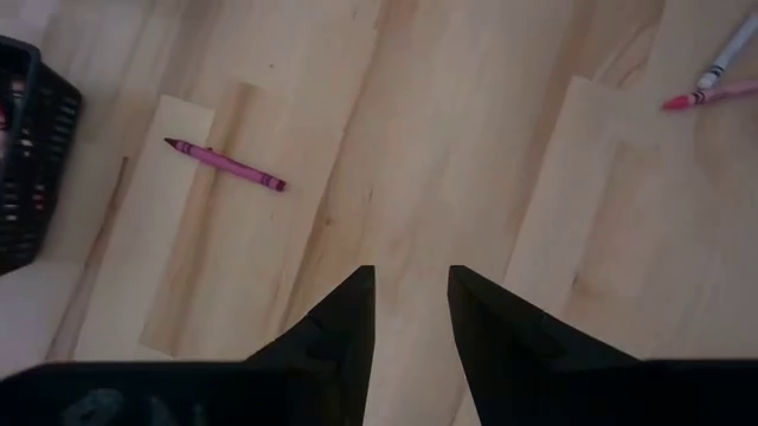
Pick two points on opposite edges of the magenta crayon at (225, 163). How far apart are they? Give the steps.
Real span ≈ 9.2 cm
Endpoints: (165, 139), (284, 187)
Apparent span = √((284 - 165)² + (187 - 139)²) = 128 px
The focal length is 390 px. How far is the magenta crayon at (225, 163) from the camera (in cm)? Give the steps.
Distance = focal length · real span / apparent span = 390 · 9.2 / 128 = 28.0 cm
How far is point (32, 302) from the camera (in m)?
0.275
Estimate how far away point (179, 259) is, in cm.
27.3
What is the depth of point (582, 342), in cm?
6.3
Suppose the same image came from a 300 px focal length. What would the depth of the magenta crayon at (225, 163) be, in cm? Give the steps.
Distance = focal length · real span / apparent span = 300 · 9.2 / 128 = 21.6 cm
